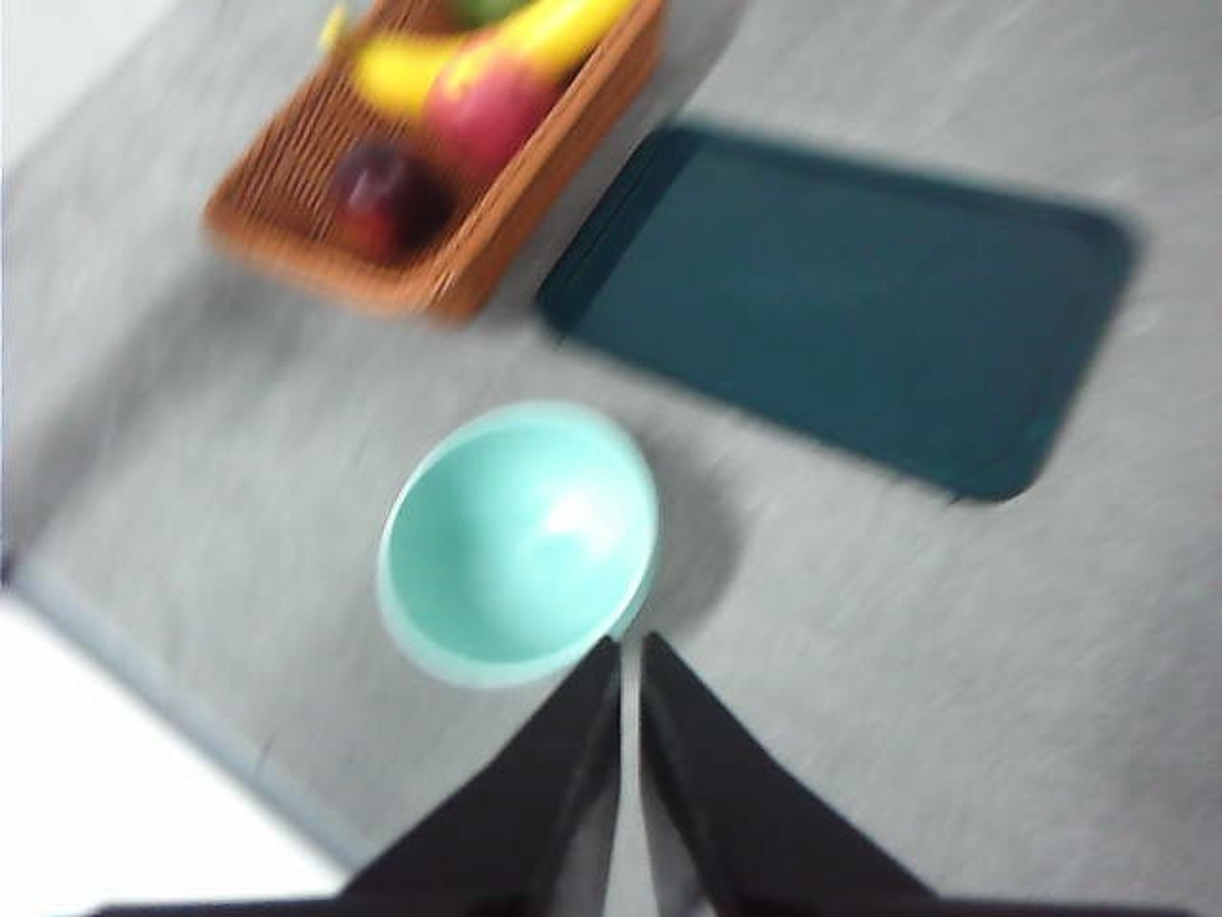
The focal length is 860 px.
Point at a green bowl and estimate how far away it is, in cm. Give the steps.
Location: (520, 539)
Edge pixels: (380, 545), (655, 545)
Size in the image = 655 − 380 = 275 px
Actual size ≈ 12.1 cm
Depth = focal length × actual size ÷ size in the image = 860 × 12.1 ÷ 275 = 37.8 cm
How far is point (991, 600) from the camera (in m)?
0.343
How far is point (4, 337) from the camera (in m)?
0.600
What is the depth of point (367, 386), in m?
0.488
